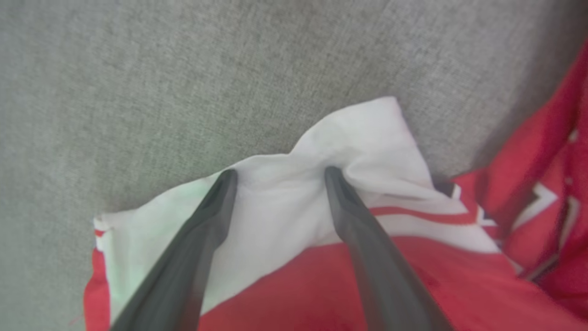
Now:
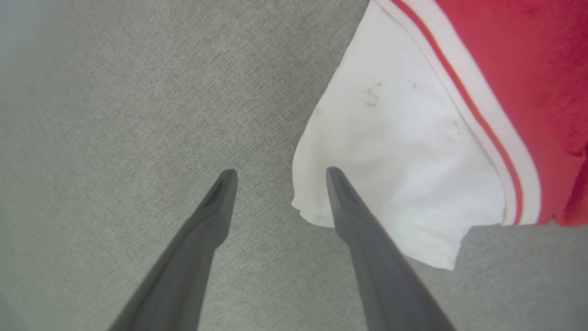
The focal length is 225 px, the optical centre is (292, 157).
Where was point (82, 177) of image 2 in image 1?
out of view
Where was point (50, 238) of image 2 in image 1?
out of view
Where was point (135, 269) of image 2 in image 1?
out of view
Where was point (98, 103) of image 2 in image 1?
out of view
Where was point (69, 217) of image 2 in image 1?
out of view
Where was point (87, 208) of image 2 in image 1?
out of view
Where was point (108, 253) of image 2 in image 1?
out of view
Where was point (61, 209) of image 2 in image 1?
out of view
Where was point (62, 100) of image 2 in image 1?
out of view
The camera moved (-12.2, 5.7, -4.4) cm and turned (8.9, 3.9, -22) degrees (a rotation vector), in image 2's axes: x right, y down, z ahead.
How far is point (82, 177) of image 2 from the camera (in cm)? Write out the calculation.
Same point in image 1: out of view, so can't triangulate
Depth ≈ 17.1 cm
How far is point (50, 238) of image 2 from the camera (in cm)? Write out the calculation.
Same point in image 1: out of view, so can't triangulate
Depth ≈ 18.7 cm
